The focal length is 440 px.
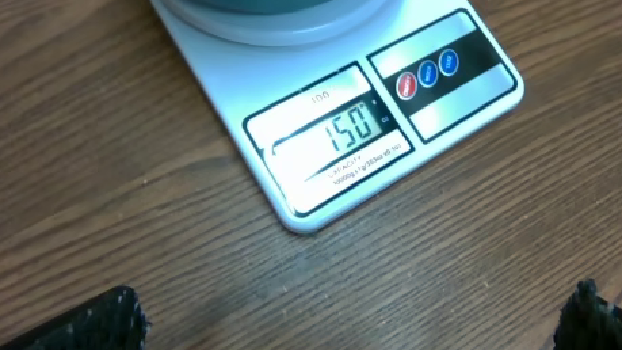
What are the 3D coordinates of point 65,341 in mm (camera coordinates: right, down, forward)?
(-40, 27, 77)

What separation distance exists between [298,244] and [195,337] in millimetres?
61

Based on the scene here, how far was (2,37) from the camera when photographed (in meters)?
0.257

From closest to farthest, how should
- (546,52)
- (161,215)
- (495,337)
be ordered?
(495,337) → (161,215) → (546,52)

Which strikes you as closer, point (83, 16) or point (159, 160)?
point (159, 160)

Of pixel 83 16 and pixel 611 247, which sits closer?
pixel 611 247

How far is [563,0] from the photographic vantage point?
10.53 inches

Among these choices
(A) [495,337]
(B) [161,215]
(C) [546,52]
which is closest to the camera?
(A) [495,337]

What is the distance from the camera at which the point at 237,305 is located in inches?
8.25

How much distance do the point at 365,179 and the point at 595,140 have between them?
0.141 meters

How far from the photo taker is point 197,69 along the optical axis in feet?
0.745

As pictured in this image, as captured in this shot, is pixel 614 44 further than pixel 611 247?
Yes

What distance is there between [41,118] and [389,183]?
0.182 metres

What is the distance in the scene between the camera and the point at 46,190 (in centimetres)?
22.8

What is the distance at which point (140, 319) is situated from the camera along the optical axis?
102 mm

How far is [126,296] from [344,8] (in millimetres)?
170

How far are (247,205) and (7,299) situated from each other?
0.364 feet

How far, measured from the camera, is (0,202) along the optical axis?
0.742 ft

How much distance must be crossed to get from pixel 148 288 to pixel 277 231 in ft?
0.207

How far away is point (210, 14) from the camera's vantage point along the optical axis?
8.43 inches

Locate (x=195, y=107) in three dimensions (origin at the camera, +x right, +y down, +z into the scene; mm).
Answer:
(-61, -36, 242)

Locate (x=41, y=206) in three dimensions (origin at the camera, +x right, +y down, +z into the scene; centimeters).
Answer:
(-12.8, 1.5, 22.6)

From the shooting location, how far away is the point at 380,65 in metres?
0.227
